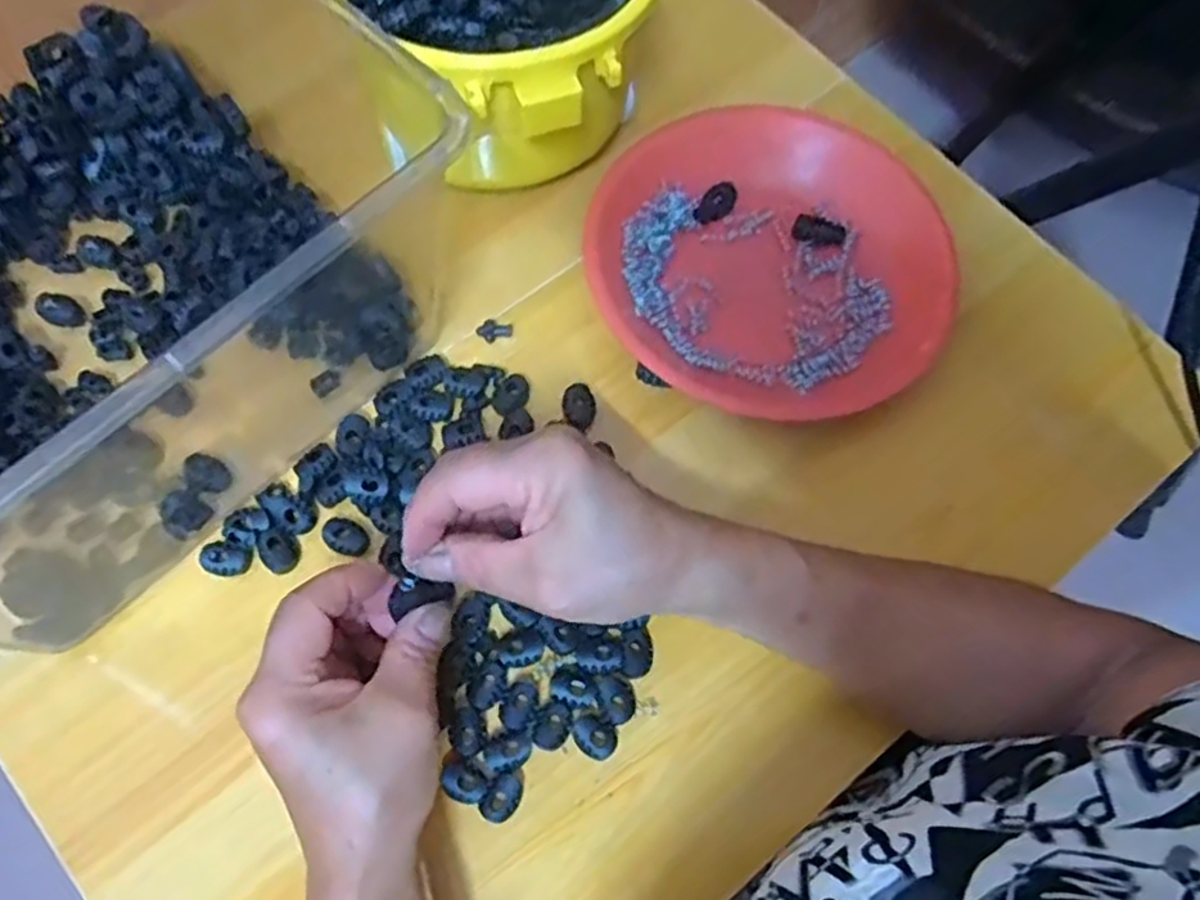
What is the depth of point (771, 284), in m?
0.436
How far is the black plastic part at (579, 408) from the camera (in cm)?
42.4
